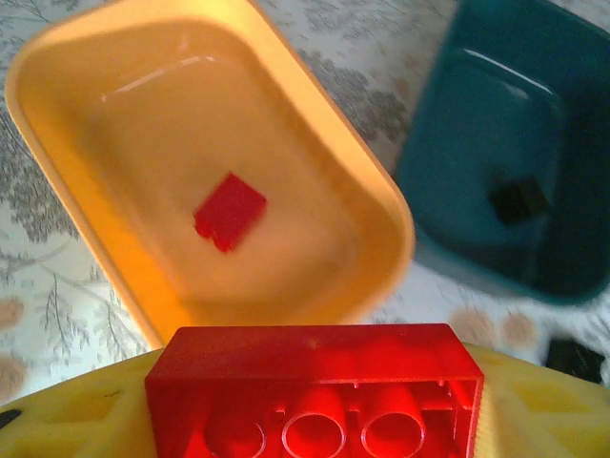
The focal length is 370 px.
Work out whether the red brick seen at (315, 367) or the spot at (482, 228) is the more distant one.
The spot at (482, 228) is the more distant one.
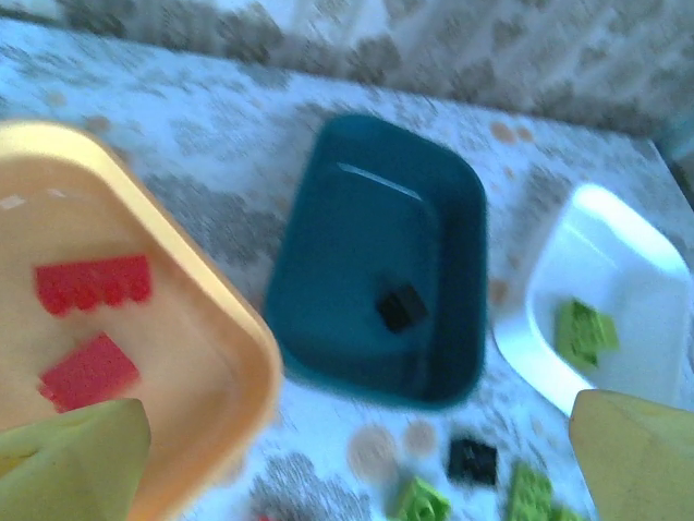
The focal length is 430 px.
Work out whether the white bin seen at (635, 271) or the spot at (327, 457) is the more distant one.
The white bin seen at (635, 271) is the more distant one.
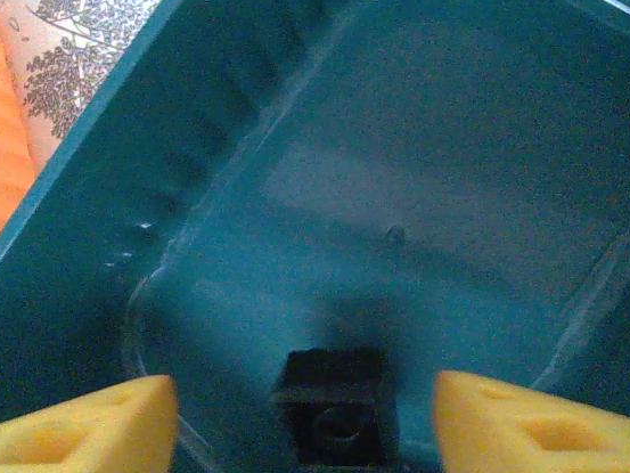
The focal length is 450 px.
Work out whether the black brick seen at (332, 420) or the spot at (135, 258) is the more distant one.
The spot at (135, 258) is the more distant one.
